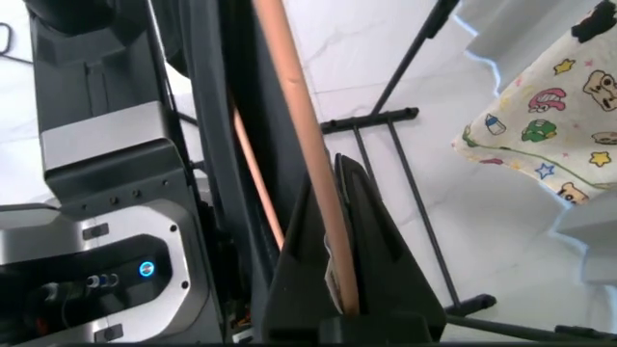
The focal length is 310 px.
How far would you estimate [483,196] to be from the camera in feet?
3.662

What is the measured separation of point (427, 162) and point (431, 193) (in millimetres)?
118

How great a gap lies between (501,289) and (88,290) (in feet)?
3.778

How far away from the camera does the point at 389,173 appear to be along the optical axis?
43.61 inches

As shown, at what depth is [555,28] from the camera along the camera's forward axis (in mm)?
1039

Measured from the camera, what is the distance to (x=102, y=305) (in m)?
0.318

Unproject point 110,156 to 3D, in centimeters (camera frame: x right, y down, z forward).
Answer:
(-21.7, -1.7, 34.1)

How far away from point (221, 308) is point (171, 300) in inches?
2.06

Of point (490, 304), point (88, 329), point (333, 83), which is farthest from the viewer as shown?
point (333, 83)

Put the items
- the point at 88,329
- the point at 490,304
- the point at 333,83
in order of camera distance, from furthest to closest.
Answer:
the point at 333,83 → the point at 490,304 → the point at 88,329

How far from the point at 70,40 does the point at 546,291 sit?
1.402m

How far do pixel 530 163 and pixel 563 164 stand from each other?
0.041 meters

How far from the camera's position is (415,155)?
1.143 metres

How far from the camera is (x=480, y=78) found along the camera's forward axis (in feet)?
4.227

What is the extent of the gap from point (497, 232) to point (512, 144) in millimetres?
747

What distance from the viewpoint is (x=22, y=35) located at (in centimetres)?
109.6

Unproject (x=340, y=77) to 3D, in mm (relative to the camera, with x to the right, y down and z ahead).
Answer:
(136, -367, 1209)

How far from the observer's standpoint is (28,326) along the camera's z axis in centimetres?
27.7

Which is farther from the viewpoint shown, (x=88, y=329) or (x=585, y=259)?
(x=585, y=259)

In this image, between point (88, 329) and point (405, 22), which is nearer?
point (88, 329)

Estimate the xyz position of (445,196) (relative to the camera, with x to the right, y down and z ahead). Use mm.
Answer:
(501, 87, 1104)

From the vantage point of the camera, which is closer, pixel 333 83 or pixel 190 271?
pixel 190 271

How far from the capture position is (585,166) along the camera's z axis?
447 mm
